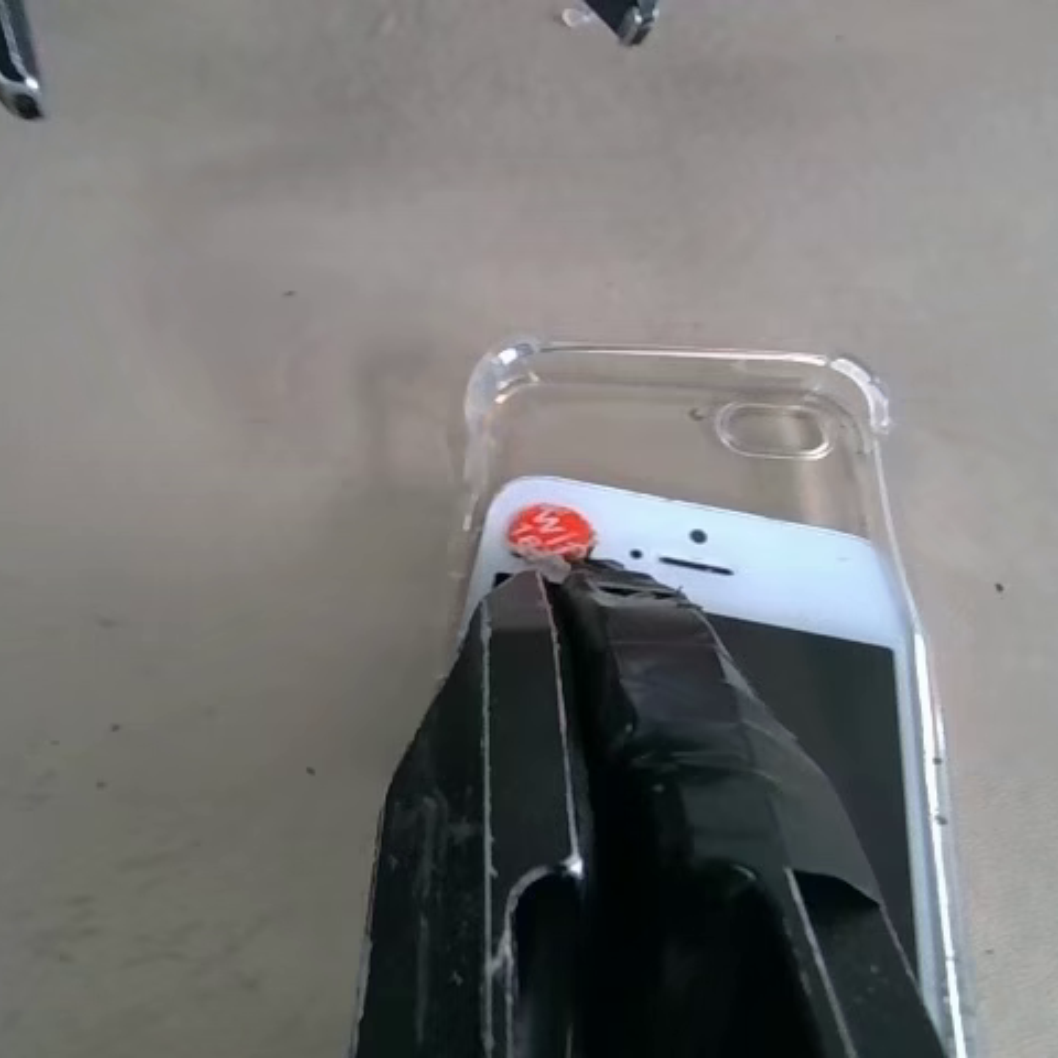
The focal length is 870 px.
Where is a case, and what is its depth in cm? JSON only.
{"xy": [774, 435], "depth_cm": 12.9}
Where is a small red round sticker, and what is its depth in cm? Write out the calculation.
Location: (549, 530)
Endpoints: (508, 529), (593, 534)
Apparent span = √((593 - 508)² + (534 - 529)²) = 85 px
Physical span ≈ 1.1 cm
Depth = focal length × physical span / apparent span = 870 × 1.1 / 85 = 11.3 cm
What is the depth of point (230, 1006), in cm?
9.0
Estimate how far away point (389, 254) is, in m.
0.14
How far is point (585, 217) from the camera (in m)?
0.15
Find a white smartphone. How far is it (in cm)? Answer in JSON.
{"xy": [803, 600], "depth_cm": 10.7}
